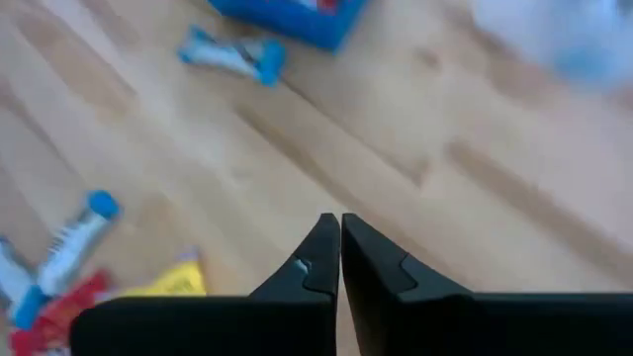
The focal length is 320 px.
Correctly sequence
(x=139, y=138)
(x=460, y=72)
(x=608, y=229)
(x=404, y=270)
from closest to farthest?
1. (x=404, y=270)
2. (x=608, y=229)
3. (x=460, y=72)
4. (x=139, y=138)

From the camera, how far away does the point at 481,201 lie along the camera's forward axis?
20.7 centimetres

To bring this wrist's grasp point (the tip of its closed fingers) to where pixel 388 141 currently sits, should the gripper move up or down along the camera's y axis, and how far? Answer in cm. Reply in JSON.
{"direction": "up", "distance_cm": 4.3}

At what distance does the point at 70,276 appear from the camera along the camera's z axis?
247mm

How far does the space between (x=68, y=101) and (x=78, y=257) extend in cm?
15.8

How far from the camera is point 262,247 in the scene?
0.229m

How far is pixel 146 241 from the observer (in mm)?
249

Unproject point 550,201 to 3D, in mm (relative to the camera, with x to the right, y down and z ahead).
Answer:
(147, 16, 199)

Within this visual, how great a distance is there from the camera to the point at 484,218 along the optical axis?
0.204 meters

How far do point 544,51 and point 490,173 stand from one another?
0.089 metres

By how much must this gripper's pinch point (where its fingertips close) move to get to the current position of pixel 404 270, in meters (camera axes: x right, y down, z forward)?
(0.008, 0.001, -0.042)

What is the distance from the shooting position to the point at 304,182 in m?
0.236

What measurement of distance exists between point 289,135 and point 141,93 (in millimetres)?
151

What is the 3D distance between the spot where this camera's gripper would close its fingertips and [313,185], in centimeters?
12.6

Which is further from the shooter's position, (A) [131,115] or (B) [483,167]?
(A) [131,115]

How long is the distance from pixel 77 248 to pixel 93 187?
0.179 ft

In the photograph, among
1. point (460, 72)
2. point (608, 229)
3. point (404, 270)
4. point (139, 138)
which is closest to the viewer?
point (404, 270)

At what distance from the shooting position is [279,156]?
0.246 metres

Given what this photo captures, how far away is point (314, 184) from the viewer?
23.4cm

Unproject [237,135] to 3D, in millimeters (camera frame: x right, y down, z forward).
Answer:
(-61, -32, 258)

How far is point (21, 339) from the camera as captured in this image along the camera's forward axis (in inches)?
9.07

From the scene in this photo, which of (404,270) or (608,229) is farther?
(608,229)

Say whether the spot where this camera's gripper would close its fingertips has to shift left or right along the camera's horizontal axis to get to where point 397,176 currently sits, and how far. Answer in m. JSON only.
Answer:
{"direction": "right", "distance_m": 0.047}

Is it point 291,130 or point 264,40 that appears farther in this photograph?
point 264,40

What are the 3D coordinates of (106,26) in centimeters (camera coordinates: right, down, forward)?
(-21.2, -15.3, 32.5)

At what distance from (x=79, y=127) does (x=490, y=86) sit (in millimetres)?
349

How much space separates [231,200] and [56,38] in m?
0.282
